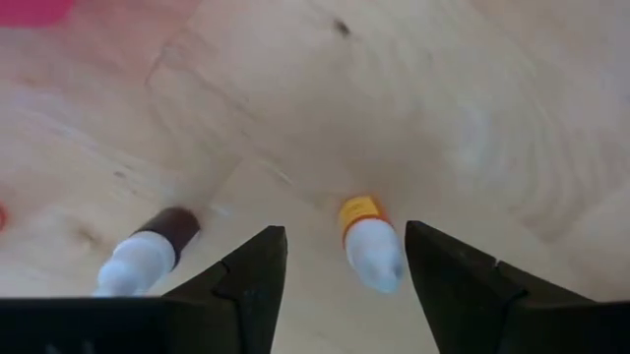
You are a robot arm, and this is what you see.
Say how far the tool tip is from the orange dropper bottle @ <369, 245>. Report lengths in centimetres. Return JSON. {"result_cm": 1.1}
